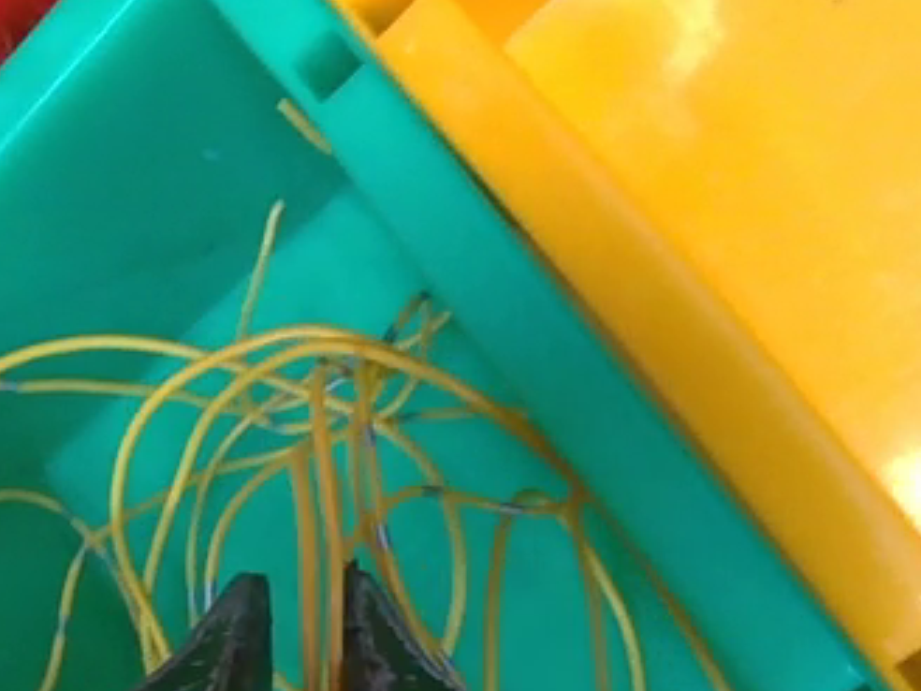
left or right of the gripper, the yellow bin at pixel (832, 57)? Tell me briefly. Relative to the gripper, the yellow bin at pixel (832, 57) is on the right.
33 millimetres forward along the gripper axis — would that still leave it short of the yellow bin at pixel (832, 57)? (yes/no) Yes
